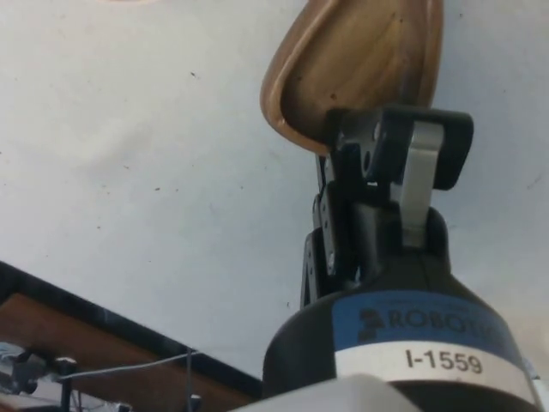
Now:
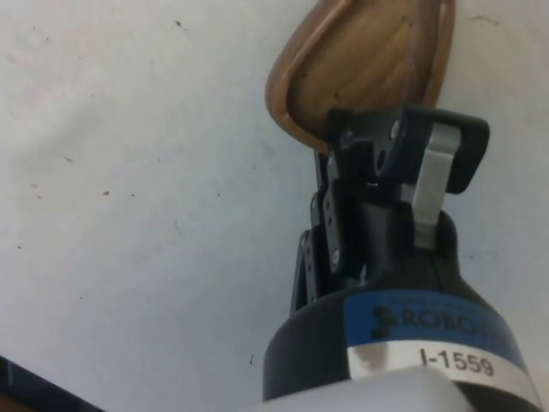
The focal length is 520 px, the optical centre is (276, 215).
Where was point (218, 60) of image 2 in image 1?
[226, 97]
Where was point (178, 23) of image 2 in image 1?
[193, 74]
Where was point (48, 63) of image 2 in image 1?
[102, 104]
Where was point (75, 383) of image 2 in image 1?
[154, 323]
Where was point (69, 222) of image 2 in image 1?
[132, 210]
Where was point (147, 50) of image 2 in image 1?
[172, 92]
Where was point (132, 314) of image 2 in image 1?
[190, 273]
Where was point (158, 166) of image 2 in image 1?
[193, 170]
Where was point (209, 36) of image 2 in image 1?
[217, 81]
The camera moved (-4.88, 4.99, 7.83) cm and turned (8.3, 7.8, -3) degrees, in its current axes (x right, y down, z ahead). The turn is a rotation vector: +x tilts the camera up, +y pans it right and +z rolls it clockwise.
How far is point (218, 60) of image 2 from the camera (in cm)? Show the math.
Same point in image 1: (226, 97)
Lens distortion: small
With the camera's turn undone = (226, 97) rotated by (-8.3, -7.8, 3) degrees = (159, 168)
Shift in y = 168 - 60 = 108 px
Pixels from centre = 168 - 215 = -47 px
Depth = (focal length × move down - pixels from centre × move ahead) / shift = (520 × 4.99 - (-47) × 7.83) / 108 = (2594.8 - (-368.01)) / 108 = 2962.81 / 108 = 27.4 cm
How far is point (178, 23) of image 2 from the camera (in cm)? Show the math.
Same point in image 1: (193, 74)
Lens distortion: small
With the camera's turn undone = (193, 74) rotated by (-8.3, -7.8, 3) degrees = (127, 143)
Shift in y = 143 - 23 = 120 px
Pixels from centre = 143 - 215 = -72 px
Depth = (focal length × move down - pixels from centre × move ahead) / shift = (520 × 4.99 - (-72) × 7.83) / 120 = (2594.8 - (-563.76)) / 120 = 3158.56 / 120 = 26.3 cm
